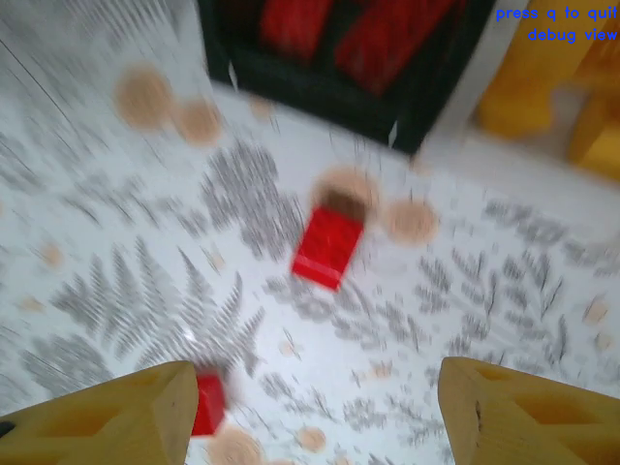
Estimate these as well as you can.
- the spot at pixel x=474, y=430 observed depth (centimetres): 7.5
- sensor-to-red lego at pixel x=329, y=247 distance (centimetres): 21.8
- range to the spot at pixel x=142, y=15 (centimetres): 23.8
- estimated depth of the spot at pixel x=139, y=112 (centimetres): 24.6
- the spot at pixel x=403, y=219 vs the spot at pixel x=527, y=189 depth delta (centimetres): 4.6
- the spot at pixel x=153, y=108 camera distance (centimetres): 24.4
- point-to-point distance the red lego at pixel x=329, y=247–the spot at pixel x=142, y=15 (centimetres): 18.9
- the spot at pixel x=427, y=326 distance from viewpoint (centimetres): 23.5
